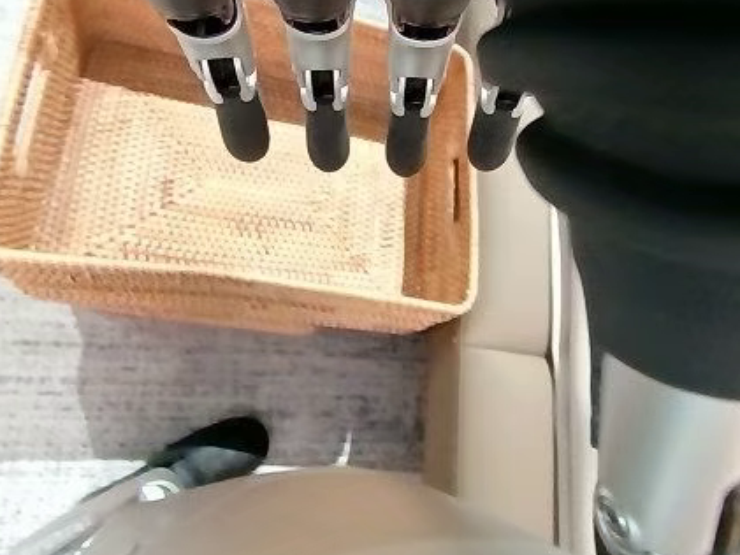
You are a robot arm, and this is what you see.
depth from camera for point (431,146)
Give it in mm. 604mm.
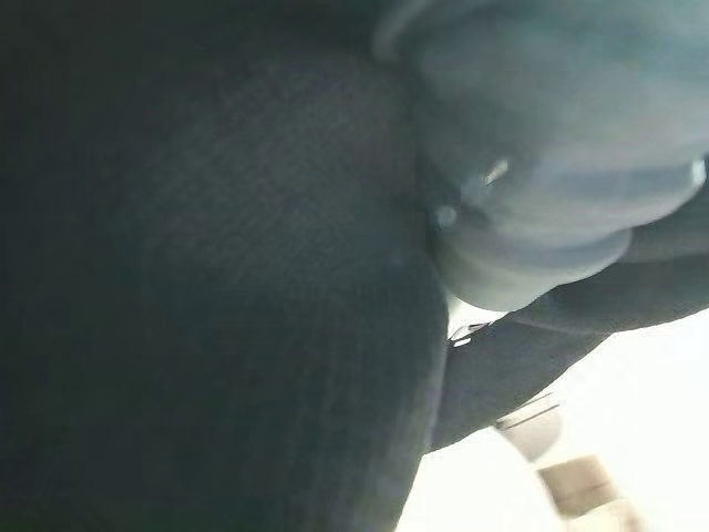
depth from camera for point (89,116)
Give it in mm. 78mm.
